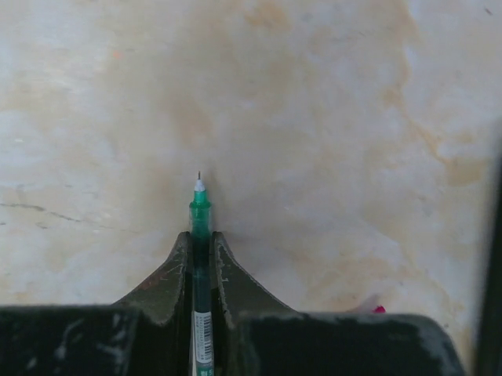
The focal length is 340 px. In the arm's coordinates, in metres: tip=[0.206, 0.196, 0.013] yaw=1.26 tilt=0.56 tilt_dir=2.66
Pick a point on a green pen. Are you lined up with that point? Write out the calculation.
Green pen: pixel (200, 205)
Where the gripper would land: (204, 234)
Gap right in the picture ≈ -0.002 m
Gap up in the picture ≈ 0.015 m
Picture right, in the arm's axes = (cos(yaw), sin(yaw)) = (cos(1.26), sin(1.26)) = (0.306, 0.952)
Picture up, in the arm's axes = (-sin(yaw), cos(yaw)) = (-0.952, 0.306)
Move = gap right × picture right + gap up × picture up = -0.002 × (0.306, 0.952) + 0.015 × (-0.952, 0.306) = (-0.015, 0.003) m
Target = tip + move = (0.206, 0.196) + (-0.015, 0.003) = (0.191, 0.199) m
Distance to move = √((-0.015)² + 0.003²) = 0.015 m
Lined up (within 0.02 m)? 0.015 < 0.02, so yes
